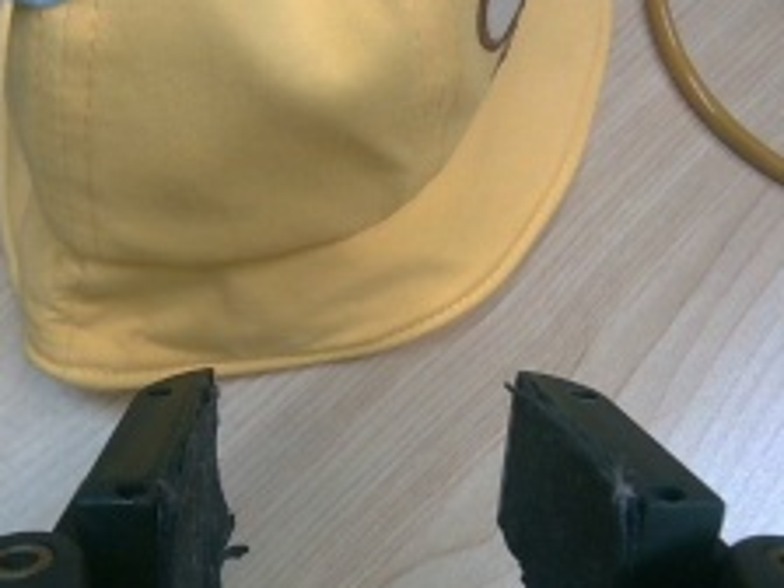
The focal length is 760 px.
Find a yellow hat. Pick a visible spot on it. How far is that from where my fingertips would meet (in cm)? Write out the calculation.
Where the fingertips would meet: at (358, 460), depth ≈ 11.4 cm
Yellow hat: at (285, 155), depth ≈ 15.5 cm
Forward = object depth − fingertip depth = 15.5 − 11.4 = 4.1 cm
Right of the fingertips ≈ -1.1 cm
Down from the fingertips ≈ -5.9 cm
Straight-line distance = √(forward² + right² + down²) = √(4.1² + (-1.1)² + (-5.9)²) = 7.3 cm
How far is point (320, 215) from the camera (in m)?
0.172
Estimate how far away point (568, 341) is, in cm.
21.4
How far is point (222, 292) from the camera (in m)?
0.189
